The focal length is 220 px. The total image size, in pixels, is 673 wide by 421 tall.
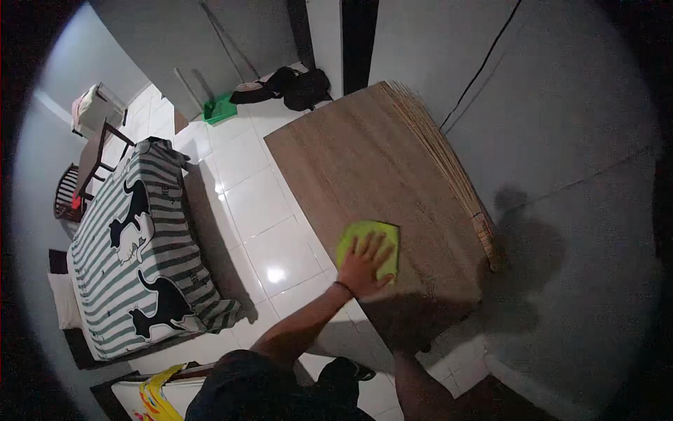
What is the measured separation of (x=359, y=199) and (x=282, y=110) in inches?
53.30

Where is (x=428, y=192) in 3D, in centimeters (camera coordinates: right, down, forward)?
(25.4, -5.0, 58.4)

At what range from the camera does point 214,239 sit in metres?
1.300

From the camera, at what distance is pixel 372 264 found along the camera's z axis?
21.35 inches

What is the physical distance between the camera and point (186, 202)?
130.3 cm

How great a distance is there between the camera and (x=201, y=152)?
1.529 meters

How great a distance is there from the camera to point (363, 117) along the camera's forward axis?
25.53 inches

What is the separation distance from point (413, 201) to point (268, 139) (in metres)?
0.482

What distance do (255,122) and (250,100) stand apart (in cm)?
29.3

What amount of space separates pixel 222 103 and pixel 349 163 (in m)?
1.730

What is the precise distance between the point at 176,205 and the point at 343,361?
151.4cm

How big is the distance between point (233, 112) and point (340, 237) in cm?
169.0

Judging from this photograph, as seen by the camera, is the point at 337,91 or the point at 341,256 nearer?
the point at 341,256

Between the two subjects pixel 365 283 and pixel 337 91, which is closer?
pixel 365 283

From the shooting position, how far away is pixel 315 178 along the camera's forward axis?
1.980 ft

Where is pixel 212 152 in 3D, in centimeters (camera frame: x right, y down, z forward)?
(-106.8, -47.7, 151.4)

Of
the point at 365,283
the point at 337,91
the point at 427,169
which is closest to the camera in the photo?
the point at 365,283

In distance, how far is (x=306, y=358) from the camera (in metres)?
1.091

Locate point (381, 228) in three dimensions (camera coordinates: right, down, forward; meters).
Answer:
(0.111, 0.050, 0.569)

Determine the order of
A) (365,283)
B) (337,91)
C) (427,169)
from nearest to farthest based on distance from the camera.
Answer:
(365,283)
(427,169)
(337,91)

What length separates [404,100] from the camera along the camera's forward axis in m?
0.674

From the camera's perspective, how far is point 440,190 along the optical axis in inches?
22.92
